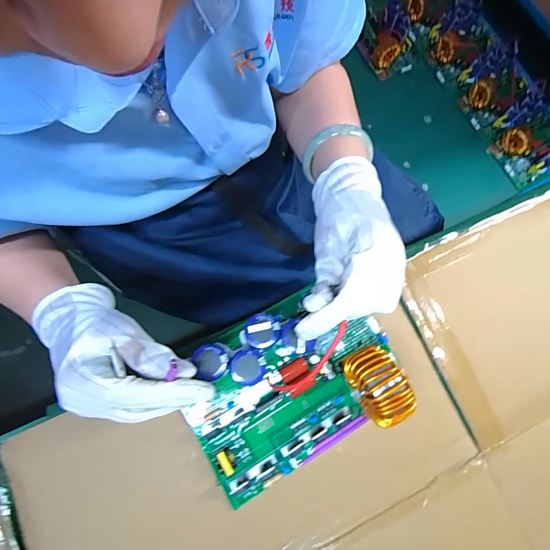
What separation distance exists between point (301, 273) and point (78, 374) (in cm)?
25.5

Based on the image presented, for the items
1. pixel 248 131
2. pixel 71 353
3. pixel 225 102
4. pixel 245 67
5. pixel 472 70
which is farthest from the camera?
pixel 472 70

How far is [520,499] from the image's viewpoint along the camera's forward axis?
0.336 meters

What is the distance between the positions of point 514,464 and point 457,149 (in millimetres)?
753

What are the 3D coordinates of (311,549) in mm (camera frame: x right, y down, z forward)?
(32, 239, 310)

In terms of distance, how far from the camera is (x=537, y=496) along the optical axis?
1.108 ft

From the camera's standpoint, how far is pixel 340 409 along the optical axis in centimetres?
33.5

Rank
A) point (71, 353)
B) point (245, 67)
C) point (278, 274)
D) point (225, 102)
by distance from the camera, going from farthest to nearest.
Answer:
point (278, 274), point (225, 102), point (245, 67), point (71, 353)

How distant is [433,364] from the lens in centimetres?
35.8

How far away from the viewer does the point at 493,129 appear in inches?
34.57

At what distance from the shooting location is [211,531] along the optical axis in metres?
0.309

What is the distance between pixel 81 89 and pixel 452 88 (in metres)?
0.967

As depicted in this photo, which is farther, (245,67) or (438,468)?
(438,468)

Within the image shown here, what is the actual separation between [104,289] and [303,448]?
23.1 cm

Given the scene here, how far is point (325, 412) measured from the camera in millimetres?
333

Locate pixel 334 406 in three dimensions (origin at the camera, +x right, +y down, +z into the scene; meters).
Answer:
(0.056, 0.124, 0.334)

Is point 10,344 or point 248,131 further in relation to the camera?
point 10,344

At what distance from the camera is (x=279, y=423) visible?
328 mm

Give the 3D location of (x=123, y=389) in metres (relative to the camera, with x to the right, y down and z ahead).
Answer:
(-0.100, 0.076, 0.236)

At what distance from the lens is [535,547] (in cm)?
32.8

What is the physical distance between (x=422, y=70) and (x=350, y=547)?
102.5 centimetres

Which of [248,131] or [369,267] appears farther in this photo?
[248,131]

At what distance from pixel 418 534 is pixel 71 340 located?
0.340 m
